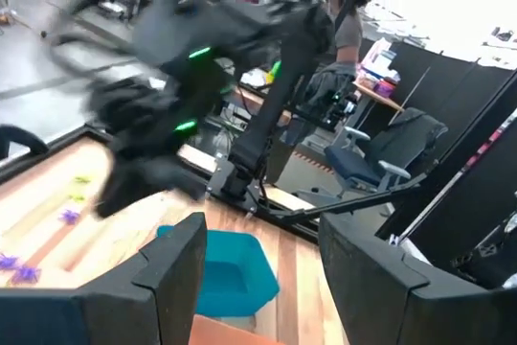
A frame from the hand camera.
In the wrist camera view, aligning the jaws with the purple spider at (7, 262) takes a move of 312 mm left and 188 mm down.
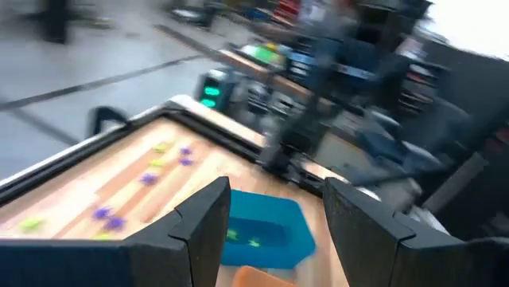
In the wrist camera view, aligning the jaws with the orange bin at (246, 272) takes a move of 24 mm left and 248 mm down.
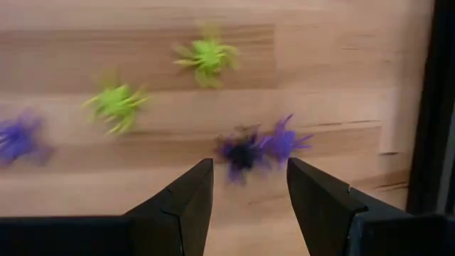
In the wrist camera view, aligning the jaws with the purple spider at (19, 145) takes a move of 126 mm left and 3 mm up.
